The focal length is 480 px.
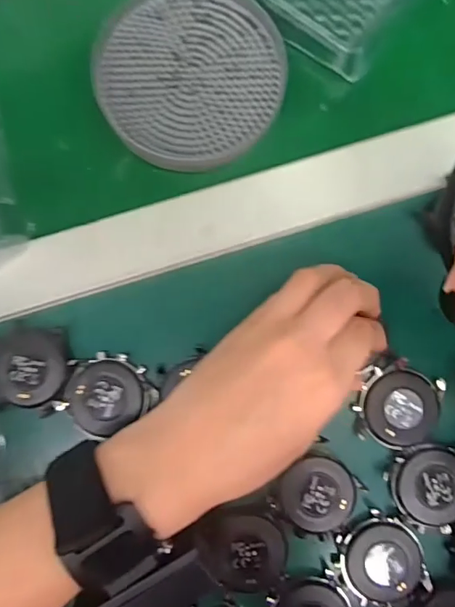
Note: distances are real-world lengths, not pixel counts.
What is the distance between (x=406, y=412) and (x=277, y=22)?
25.3 cm

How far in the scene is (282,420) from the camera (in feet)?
0.683

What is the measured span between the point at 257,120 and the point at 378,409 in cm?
18.9

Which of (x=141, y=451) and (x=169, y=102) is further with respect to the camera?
(x=169, y=102)

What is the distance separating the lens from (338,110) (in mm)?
313

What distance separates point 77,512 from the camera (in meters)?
0.191

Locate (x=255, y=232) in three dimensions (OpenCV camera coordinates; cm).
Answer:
(1.7, -4.3, 29.5)

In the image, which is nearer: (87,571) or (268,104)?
(87,571)

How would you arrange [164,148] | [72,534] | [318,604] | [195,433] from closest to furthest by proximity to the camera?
[72,534], [195,433], [318,604], [164,148]

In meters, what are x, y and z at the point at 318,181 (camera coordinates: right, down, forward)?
(0.055, -0.073, 0.292)

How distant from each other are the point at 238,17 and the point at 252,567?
12.98 inches

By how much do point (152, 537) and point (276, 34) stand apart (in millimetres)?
296

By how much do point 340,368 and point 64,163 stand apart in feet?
0.696

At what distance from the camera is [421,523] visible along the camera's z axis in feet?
0.876

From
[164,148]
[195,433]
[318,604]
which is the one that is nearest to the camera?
[195,433]

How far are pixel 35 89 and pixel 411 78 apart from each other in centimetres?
24.0

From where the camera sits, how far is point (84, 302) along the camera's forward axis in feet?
0.940

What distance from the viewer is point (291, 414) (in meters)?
0.207

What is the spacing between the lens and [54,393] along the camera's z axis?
0.274 m

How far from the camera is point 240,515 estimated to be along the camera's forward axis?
10.43 inches

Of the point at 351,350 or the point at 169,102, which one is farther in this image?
the point at 169,102

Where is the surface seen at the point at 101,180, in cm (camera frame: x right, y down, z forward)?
(-7.9, -7.7, 30.6)

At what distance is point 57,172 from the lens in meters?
0.303
